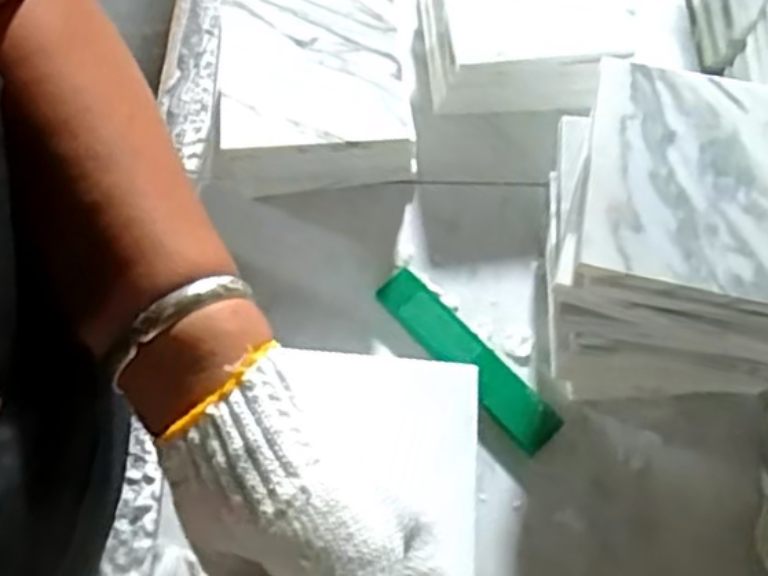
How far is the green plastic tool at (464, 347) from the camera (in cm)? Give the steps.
Edges: (388, 278), (548, 440)
Physical size across the line of sight ≈ 12.0 cm
Size in the image = √((548 - 388)² + (440 - 278)²) = 228 px
Focal length ≈ 870 px
Distance from the camera = focal length · physical size / size in the image = 870 · 12.0 / 228 = 45.8 cm
